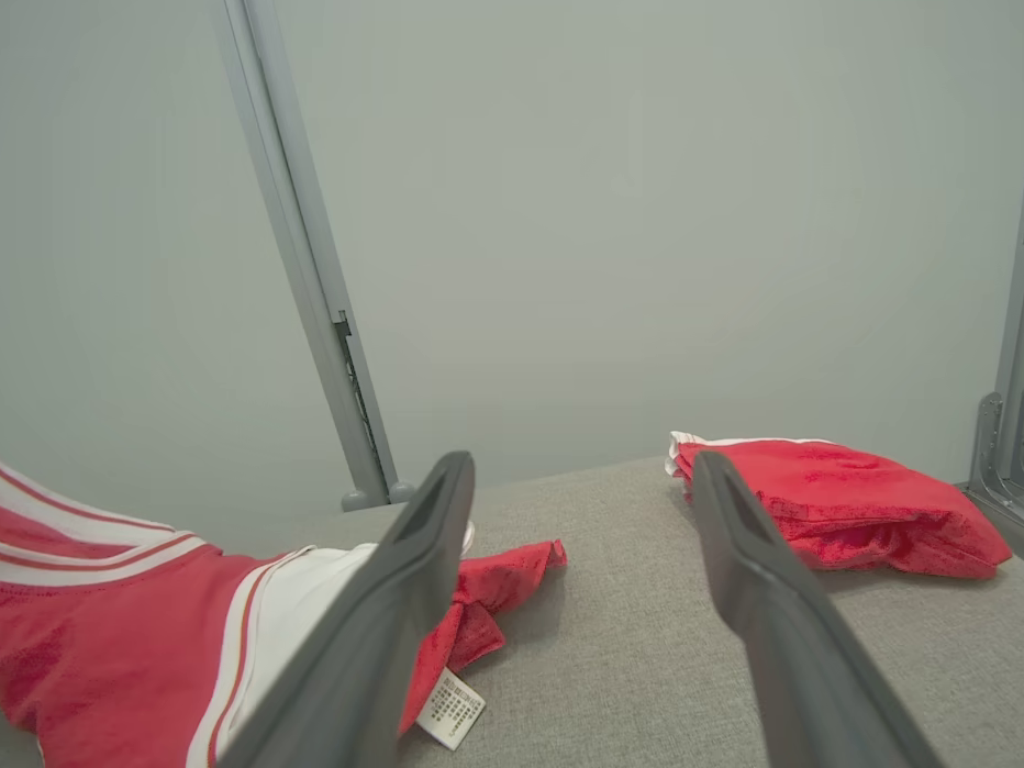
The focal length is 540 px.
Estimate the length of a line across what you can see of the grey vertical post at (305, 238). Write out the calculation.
True span ≈ 7.0 cm
Edge pixels: (278, 246), (331, 232)
Apparent span = √((331 − 278)² + (246 − 232)²) = 55 px
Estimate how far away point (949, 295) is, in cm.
79.7
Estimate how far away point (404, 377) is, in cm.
76.8
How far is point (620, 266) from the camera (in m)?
0.745
